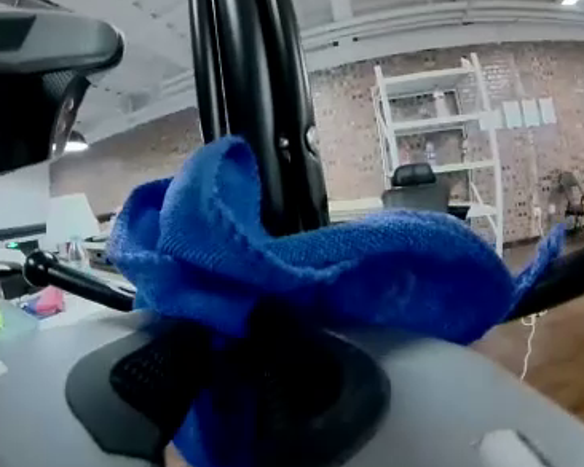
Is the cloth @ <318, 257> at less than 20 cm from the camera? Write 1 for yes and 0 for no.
1
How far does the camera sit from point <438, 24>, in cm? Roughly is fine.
About 205 cm
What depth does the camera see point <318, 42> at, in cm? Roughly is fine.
About 224 cm
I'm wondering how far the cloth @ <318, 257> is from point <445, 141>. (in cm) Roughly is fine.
About 320 cm
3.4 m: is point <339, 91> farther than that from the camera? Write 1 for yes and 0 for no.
0
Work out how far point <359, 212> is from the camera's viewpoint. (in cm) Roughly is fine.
About 233 cm
